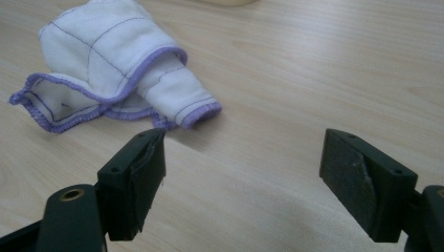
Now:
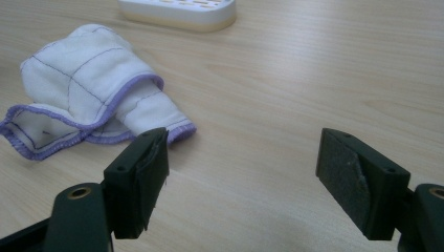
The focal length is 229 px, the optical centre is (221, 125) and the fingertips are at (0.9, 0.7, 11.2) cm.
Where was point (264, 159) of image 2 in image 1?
[294, 144]
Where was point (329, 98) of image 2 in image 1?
[367, 82]
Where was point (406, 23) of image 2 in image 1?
out of view
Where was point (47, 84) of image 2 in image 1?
[66, 53]
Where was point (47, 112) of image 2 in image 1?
[67, 83]
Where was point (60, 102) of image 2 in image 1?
[79, 72]
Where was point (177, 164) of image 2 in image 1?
[200, 145]
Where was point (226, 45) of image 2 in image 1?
[254, 21]
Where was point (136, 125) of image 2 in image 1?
[159, 101]
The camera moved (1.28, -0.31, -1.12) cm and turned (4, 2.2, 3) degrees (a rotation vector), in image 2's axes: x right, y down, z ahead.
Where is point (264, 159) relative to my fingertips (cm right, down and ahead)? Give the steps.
Match in image 1: (294, 144)
Lens distortion: small
Corrected for the turn = (294, 144) rotated by (-4, -2.2, -3) degrees = (286, 156)
Shift in x = 286 − 264 = 22 px
Pixels from centre = 286 − 221 = 65 px
Depth = (focal length × move right − pixels from centre × move ahead) / shift = (229 × 1.28 − 65 × (-1.12)) / 22 = (293.12 − (-72.8)) / 22 = 365.92 / 22 = 16.6 cm
Right of the camera = (x − centre x) × depth / focal length = (264 − 221) × 16.6 / 229 = 3.1 cm
Down from the camera = (y − centre y) × depth / focal length = (159 − 125) × 16.6 / 229 = 2.5 cm
Offset = (right, down, depth) − fingertips = (3.1, 2.5, 16.6) − (0.9, 0.7, 11.2) = (2.2, 1.8, 5.4) cm
Is that point where the fingertips would close? no
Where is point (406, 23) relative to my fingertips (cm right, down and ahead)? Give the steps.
Match in image 1: out of view, so can't triangulate
Depth by eye ≈ 24.0 cm
Right of the camera ≈ 19.7 cm
Down from the camera ≈ -10.8 cm
Offset = (right, down, depth) − fingertips = (19.7, -10.8, 24.0) − (0.9, 0.7, 11.2) = (18.8, -11.5, 12.8) cm
Is that point where the fingertips would close? no
